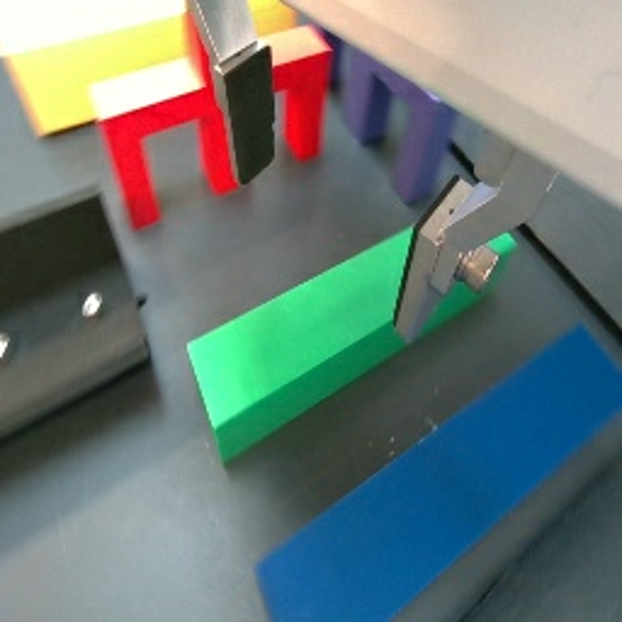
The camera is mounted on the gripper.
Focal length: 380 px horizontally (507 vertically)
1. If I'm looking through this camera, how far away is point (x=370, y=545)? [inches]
6.0
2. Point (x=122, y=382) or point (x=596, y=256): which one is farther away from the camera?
point (x=596, y=256)
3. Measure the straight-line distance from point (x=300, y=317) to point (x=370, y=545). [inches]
3.5
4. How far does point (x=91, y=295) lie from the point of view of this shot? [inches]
9.2
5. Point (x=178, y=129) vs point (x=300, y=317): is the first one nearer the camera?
no
